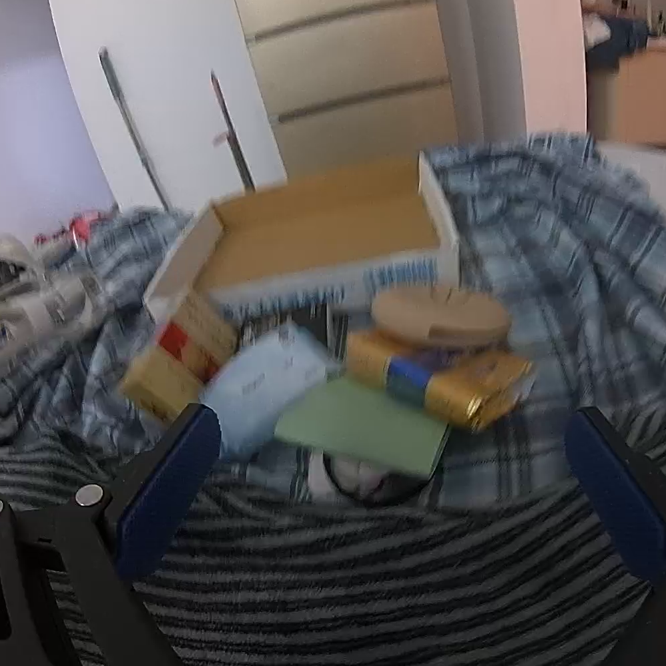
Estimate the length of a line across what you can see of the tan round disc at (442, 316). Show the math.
True span ≈ 7.9 cm
Opposite edges: (371, 313), (509, 320)
Span in pixels = sqrt((509 - 371)^2 + (320 - 313)^2) = 138 px
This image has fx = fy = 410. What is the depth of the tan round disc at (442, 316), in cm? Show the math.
Distance from the camera = focal length * true span / span in pixels = 410 * 7.9 / 138 = 23.5 cm
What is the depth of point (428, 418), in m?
0.18
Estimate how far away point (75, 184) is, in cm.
254.0
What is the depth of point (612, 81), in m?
1.13
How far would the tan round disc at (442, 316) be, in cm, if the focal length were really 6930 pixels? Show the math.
Distance from the camera = focal length * true span / span in pixels = 6930 * 7.9 / 138 = 396.7 cm
